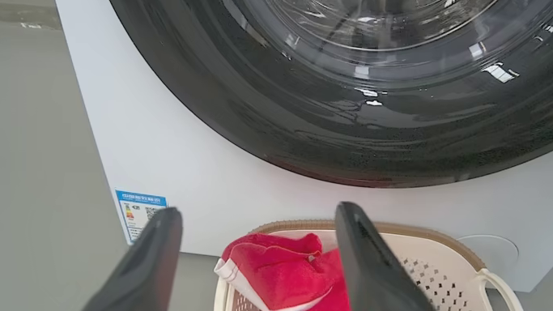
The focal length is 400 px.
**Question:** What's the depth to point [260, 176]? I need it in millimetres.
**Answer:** 442 mm.

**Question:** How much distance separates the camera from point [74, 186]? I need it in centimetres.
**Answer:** 66.3 cm.

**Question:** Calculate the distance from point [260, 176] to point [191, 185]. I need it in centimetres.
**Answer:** 8.5 cm.

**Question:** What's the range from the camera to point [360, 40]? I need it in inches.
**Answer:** 14.0 in.

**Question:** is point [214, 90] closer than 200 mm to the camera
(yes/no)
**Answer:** No.

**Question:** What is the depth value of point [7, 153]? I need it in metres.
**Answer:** 0.716 m.

